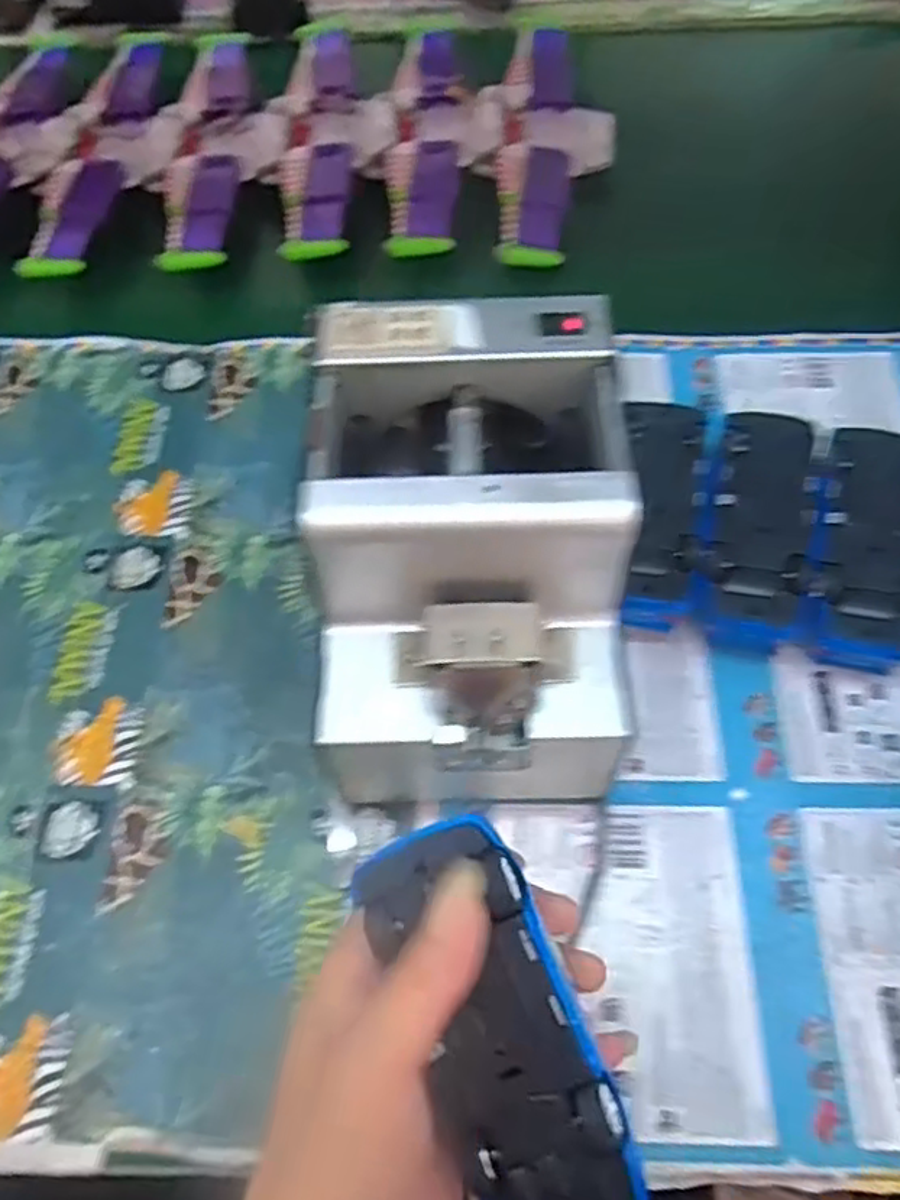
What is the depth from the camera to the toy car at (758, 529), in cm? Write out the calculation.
Edge pixels: (769, 412), (746, 648)
True span parallel to the image plane ~ 12.4 cm
Span in pixels = sqrt((769 - 746)**2 + (648 - 412)**2) = 237 px
Focal length ~ 860 px
Distance from the camera = focal length * true span / span in pixels = 860 * 12.4 / 237 = 45.0 cm
